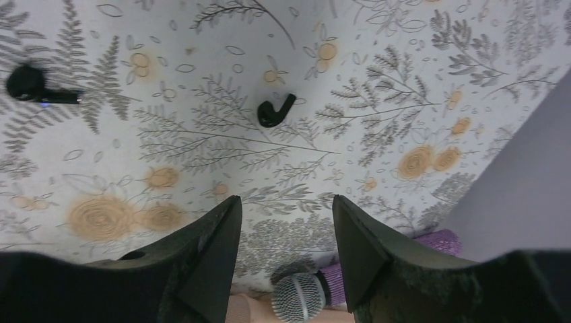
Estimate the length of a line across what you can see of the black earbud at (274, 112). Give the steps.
Real size: about 2.4 cm
Endpoints: (258, 117), (291, 107)
Apparent size = sqrt((291 - 258)^2 + (117 - 107)^2) = 34 px
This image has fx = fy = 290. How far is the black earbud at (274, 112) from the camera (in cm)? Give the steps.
Depth = focal length * real size / apparent size = 290 * 2.4 / 34 = 20.5 cm
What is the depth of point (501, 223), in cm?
34.2
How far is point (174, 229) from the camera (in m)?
0.242
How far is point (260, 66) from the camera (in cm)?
18.9
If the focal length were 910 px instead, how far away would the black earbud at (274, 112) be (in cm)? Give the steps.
Depth = focal length * real size / apparent size = 910 * 2.4 / 34 = 64.2 cm
